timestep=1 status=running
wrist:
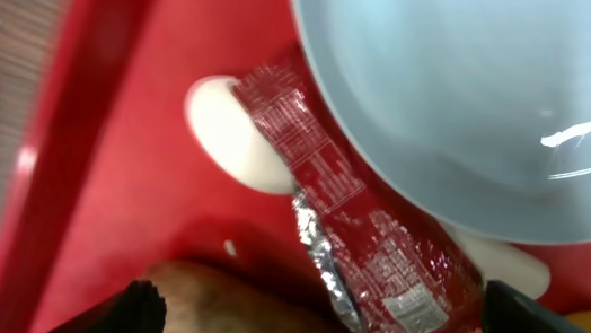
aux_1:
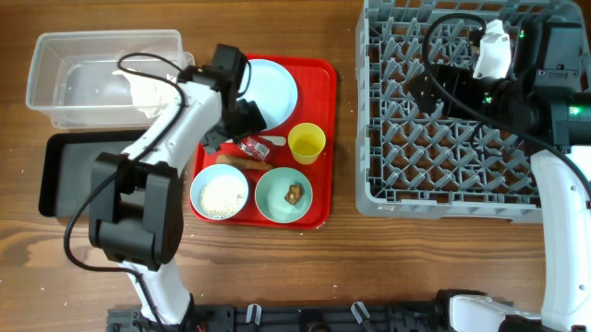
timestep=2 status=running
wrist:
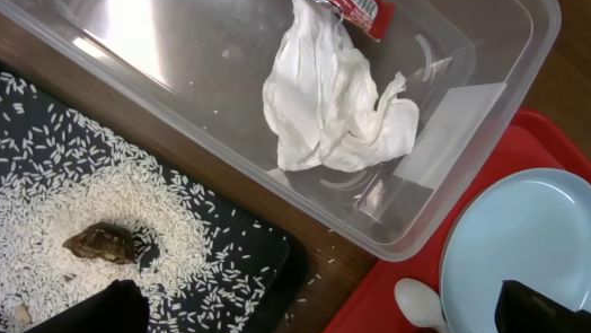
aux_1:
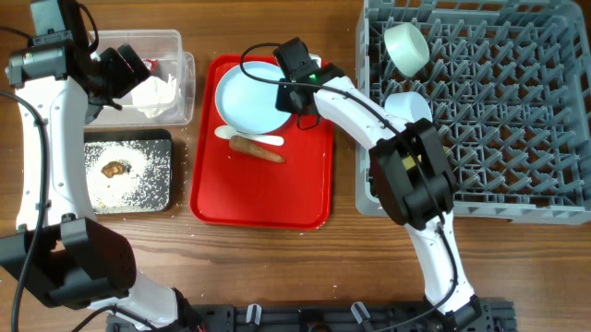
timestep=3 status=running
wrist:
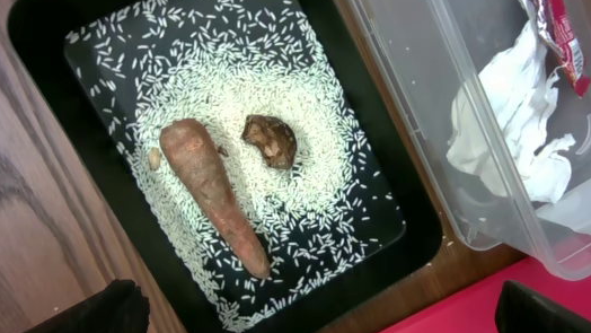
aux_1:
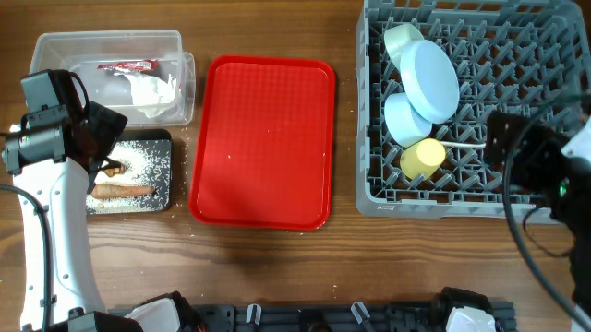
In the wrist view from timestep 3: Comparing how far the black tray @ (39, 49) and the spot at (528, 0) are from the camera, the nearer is the black tray @ (39, 49).
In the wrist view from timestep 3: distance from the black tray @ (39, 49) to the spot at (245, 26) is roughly 131 millimetres
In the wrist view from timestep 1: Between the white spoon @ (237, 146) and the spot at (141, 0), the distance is 51 millimetres.
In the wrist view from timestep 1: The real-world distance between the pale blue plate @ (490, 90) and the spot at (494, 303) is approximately 71 millimetres.
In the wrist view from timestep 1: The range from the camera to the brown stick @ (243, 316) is 133 millimetres.
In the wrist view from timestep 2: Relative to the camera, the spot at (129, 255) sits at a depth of 262 millimetres.
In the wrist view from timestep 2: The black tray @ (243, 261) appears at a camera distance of 294 millimetres.
